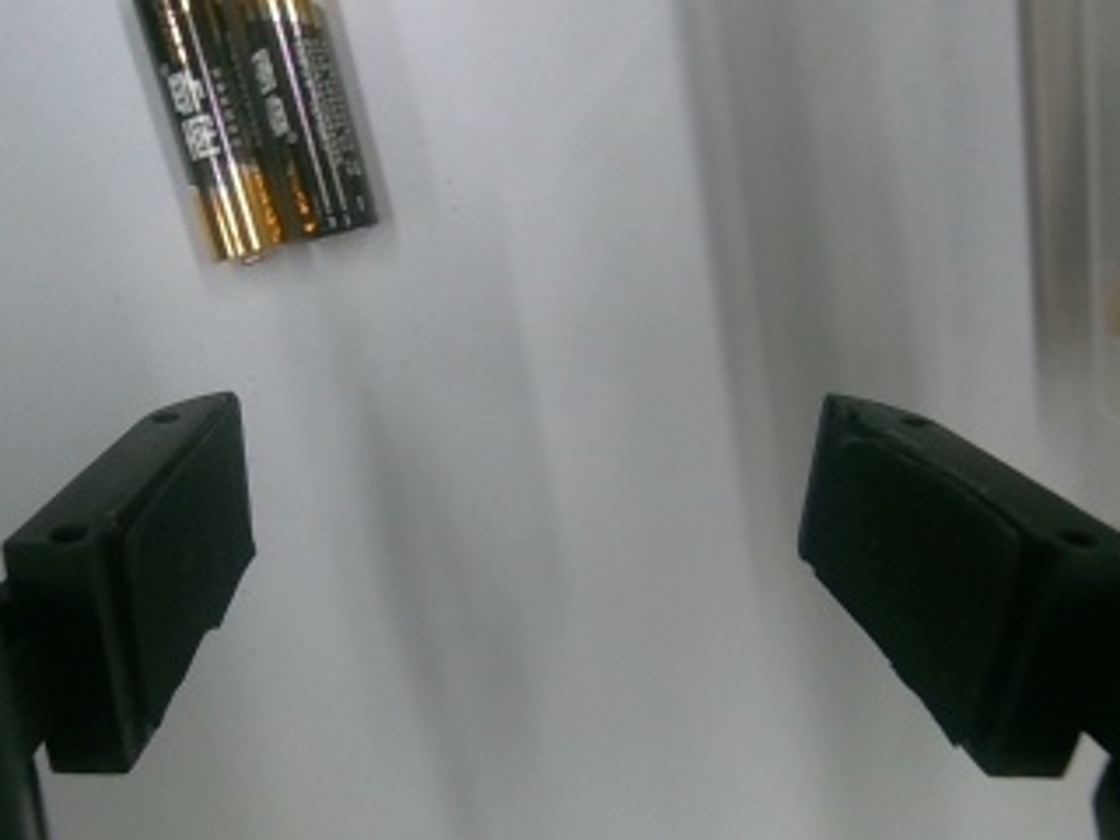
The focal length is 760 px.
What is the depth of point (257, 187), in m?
0.129
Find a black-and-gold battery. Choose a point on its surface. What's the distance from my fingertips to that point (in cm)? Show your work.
Where the fingertips would meet: at (524, 464), depth ≈ 11.2 cm
Black-and-gold battery: at (299, 92), depth ≈ 12.6 cm
Ahead = object depth - fingertip depth = 12.6 - 11.2 = 1.4 cm
Right of the fingertips ≈ -3.6 cm
Down from the fingertips ≈ -6.1 cm
Distance = sqrt(ahead^2 + right^2 + down^2) = sqrt(1.4^2 + (-3.6)^2 + (-6.1)^2) = 7.2 cm
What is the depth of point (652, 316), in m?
0.153
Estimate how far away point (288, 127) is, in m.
0.127
